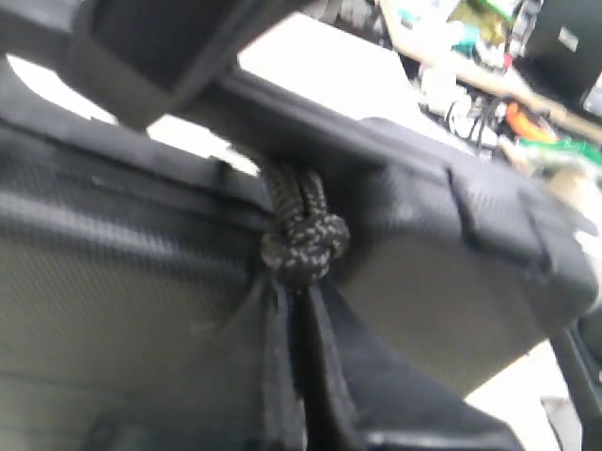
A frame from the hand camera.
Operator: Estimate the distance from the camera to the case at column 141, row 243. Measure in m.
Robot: Around 0.118 m.
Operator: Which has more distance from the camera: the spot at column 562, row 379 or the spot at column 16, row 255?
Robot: The spot at column 562, row 379 is deeper.
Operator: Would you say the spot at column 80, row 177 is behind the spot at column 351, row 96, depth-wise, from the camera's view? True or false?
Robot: False.
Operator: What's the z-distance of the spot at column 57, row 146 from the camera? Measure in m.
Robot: About 0.115 m from the camera.
